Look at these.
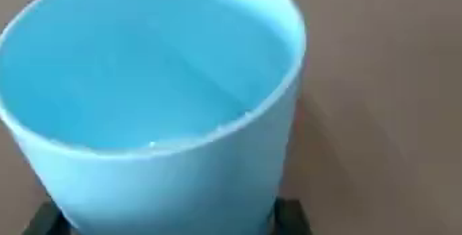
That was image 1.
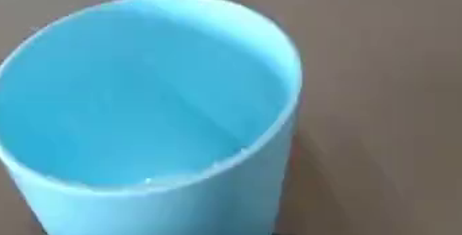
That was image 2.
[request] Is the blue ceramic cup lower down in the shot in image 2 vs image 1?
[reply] yes
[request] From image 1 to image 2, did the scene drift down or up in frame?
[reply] down
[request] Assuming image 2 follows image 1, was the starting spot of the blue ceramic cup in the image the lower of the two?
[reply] no
